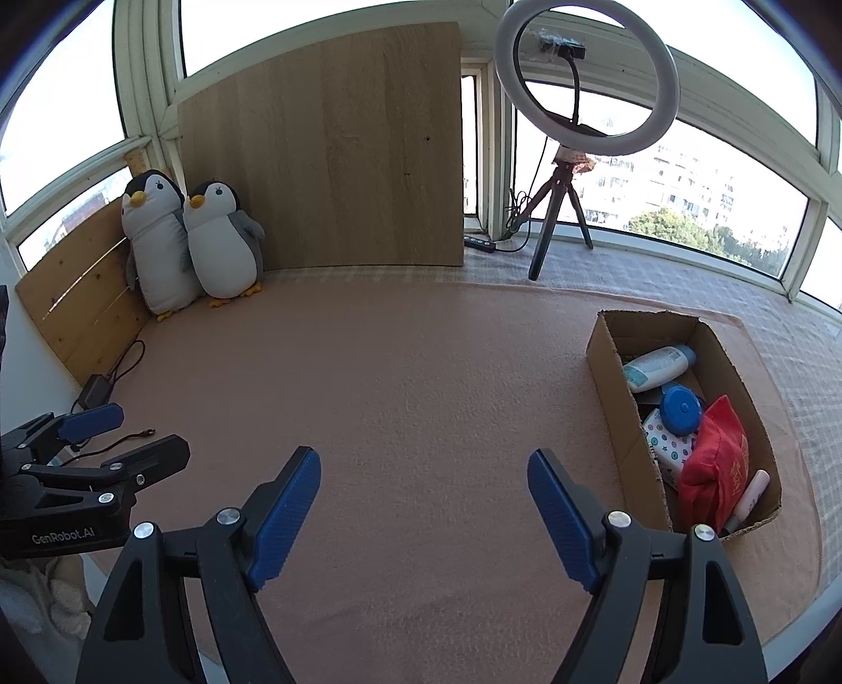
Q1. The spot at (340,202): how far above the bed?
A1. Its height is 11.2 cm.

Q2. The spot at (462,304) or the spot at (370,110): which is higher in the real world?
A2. It's the spot at (370,110).

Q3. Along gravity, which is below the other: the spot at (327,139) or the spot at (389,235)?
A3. The spot at (389,235) is lower.

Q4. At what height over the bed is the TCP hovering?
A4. I'd estimate 14.9 cm.

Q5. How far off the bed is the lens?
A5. The camera is at 26.9 cm.

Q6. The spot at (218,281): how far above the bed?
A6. Its height is 5.0 cm.

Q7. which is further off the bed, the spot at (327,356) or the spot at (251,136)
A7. It's the spot at (251,136).

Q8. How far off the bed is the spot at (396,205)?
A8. Its height is 10.0 cm.

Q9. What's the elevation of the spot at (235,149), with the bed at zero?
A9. Its height is 24.8 cm.

